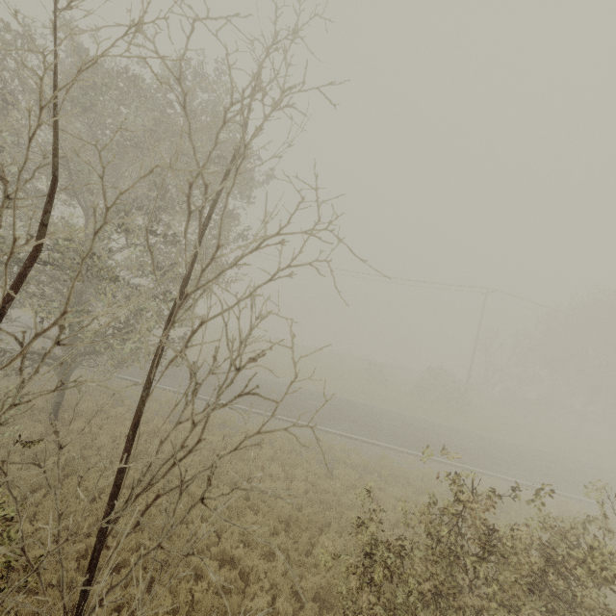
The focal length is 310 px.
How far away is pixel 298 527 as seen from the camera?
30.5 feet

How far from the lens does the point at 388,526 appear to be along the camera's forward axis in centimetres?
1047

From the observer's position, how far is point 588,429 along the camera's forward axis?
34.6 metres

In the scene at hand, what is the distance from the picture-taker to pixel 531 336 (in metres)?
29.7

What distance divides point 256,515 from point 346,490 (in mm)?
3991

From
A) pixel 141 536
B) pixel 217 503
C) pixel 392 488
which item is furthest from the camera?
pixel 392 488

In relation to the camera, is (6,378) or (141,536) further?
(6,378)

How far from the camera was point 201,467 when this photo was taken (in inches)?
434

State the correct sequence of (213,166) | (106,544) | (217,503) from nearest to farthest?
(106,544) → (217,503) → (213,166)

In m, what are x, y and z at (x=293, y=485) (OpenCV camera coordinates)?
(-0.56, 6.68, 11.58)

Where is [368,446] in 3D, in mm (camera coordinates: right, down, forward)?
(3287, 7546, 16828)

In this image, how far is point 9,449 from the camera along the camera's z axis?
10.9 feet

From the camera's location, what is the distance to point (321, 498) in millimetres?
10875

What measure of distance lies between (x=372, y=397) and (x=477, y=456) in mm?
9859

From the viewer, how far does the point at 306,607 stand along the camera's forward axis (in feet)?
22.3

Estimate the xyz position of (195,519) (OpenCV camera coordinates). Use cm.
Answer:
(-329, 620, 904)

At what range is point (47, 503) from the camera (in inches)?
309

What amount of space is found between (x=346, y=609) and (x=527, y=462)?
753 inches

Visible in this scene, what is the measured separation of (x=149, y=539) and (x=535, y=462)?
2232cm

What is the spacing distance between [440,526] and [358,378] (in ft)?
87.7

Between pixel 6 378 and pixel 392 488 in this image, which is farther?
pixel 6 378

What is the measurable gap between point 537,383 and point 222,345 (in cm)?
3233
